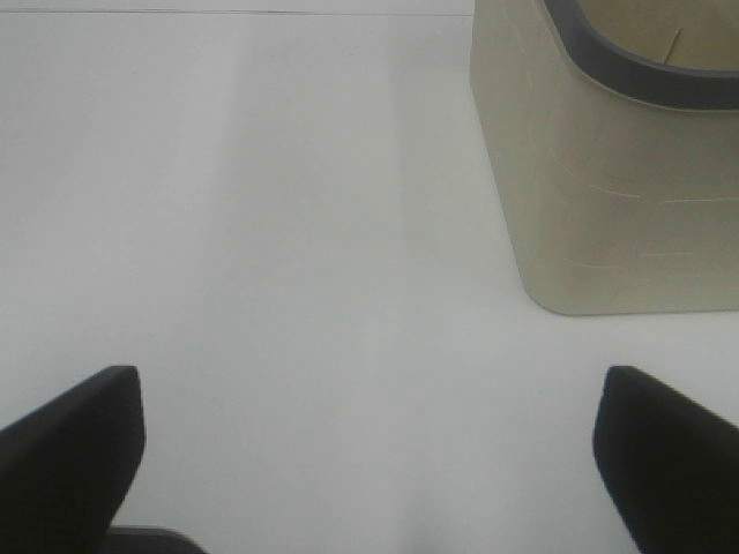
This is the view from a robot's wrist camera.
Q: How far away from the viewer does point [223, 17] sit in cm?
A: 69.3 centimeters.
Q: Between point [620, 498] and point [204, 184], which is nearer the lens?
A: Point [620, 498].
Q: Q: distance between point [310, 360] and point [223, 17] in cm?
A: 48.2 centimeters.
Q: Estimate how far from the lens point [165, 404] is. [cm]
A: 37.8 centimeters.
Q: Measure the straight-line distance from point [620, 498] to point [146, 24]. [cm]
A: 72.7 centimeters.
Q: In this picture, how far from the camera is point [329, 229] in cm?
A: 47.4 centimeters.
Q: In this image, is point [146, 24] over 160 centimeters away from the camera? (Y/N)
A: N.
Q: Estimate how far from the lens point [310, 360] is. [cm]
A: 39.6 centimeters.
